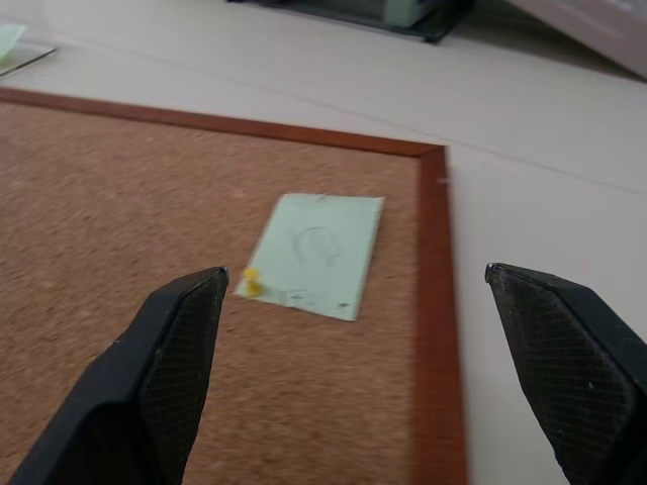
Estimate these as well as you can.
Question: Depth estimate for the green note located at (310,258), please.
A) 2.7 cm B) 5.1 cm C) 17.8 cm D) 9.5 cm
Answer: C)

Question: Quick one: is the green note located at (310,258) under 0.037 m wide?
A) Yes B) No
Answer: B)

